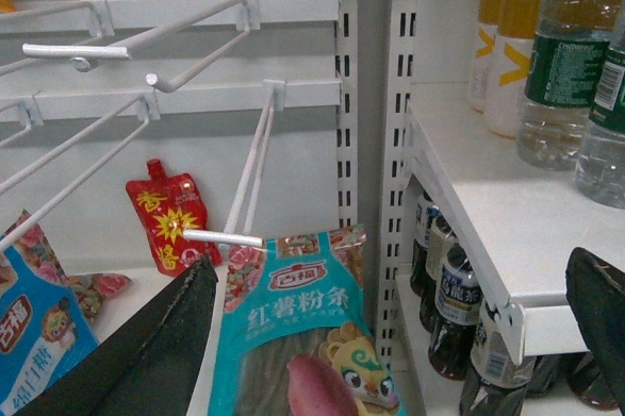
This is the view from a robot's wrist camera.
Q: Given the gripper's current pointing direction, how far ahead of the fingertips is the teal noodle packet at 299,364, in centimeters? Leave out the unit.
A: 20.3
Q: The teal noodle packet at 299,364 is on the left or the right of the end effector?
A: left
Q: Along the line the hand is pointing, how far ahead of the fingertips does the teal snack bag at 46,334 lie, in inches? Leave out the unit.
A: 6.9
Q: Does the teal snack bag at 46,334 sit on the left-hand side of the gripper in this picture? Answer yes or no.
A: Yes.
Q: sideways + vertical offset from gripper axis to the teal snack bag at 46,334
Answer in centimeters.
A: left by 27.2 / down by 23.2
